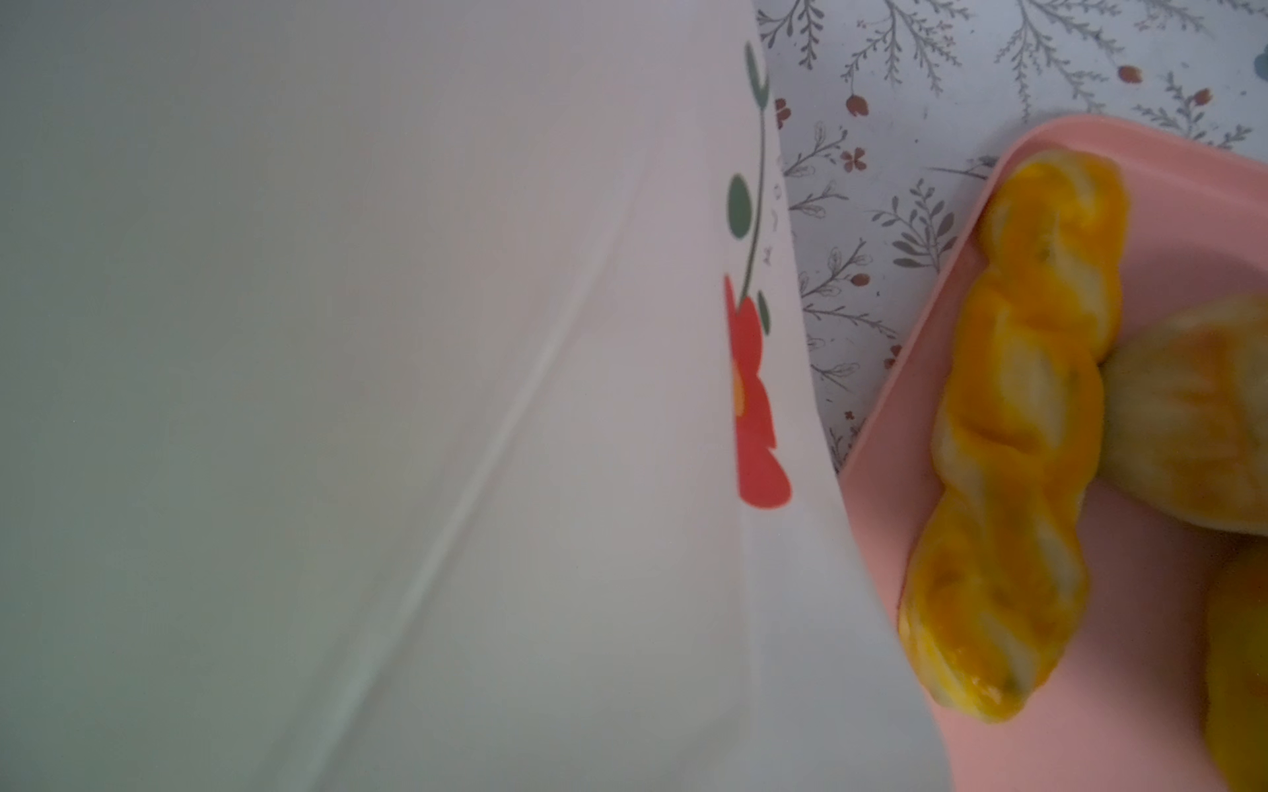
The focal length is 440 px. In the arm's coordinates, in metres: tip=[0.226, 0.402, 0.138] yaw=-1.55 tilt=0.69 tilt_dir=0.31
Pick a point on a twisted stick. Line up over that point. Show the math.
Twisted stick: at (1015, 424)
Spot straight below the gripper: (682, 549)
Error right in the image ≈ 0.126 m
Error up in the image ≈ 0.047 m
Image right, in the arm's axes = (cos(yaw), sin(yaw)) = (cos(-1.55), sin(-1.55)) = (0.021, -1.000)
Image up, in the arm's axes = (-sin(yaw), cos(yaw)) = (1.000, 0.021)
Move = error right × image right + error up × image up = 0.126 × (0.021, -1.000) + 0.047 × (1.000, 0.021) = (0.050, -0.125) m
Target = tip + move = (0.226, 0.402) + (0.050, -0.125) = (0.276, 0.277) m
Length of the move = √(0.050² + (-0.125)²) = 0.135 m
Already lined up (within 0.02 m)? 0.135 ≥ 0.02, so no
